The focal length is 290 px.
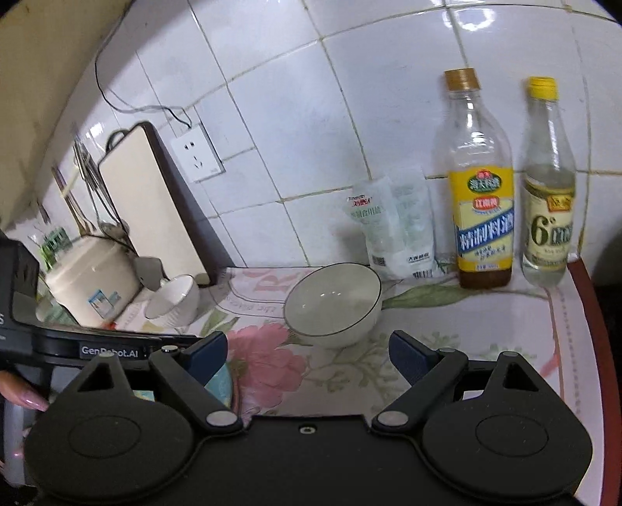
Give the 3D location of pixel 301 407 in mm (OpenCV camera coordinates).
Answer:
(-6, 151, 294)

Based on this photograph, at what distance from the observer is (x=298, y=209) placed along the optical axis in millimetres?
444

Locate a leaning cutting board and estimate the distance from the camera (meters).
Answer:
[155, 202], 0.517 meters

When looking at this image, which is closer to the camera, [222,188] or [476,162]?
[476,162]

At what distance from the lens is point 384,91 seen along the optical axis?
0.276 metres

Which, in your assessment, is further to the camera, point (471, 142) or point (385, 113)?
point (385, 113)

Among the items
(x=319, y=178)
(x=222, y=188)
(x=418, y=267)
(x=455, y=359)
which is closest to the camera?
(x=455, y=359)

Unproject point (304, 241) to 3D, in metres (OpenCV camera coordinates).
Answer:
(-0.004, -0.047, 0.484)

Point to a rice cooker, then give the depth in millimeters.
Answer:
[91, 280], 579 millimeters

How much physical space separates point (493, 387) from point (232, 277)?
21.50 inches

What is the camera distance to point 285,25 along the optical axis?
0.834ft

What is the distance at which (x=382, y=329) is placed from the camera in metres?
0.339

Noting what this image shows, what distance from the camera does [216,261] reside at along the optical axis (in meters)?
0.624

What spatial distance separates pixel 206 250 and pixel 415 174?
46.4cm

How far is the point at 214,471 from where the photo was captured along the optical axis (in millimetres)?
41

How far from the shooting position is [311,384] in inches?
12.36

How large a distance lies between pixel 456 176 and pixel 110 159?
66.9 cm

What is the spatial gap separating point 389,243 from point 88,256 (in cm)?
68.6

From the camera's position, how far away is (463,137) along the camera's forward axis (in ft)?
0.791
